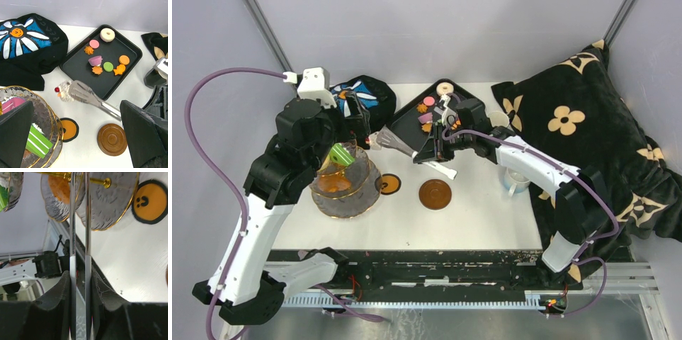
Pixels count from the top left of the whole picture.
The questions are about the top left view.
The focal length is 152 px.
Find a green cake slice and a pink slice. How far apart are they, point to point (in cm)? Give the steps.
Green cake slice: at (38, 140), depth ≈ 25.2 cm
Pink slice: at (12, 103), depth ≈ 26.8 cm
Difference across the image ≈ 7.9 cm
Depth difference = 26.8 − 25.2 = 1.6 cm
Distance = √(difference across the image² + depth difference²) = √(7.9² + 1.6²) = 8.1 cm
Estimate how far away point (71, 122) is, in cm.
53.3
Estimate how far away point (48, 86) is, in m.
0.572
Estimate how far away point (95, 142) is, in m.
0.522
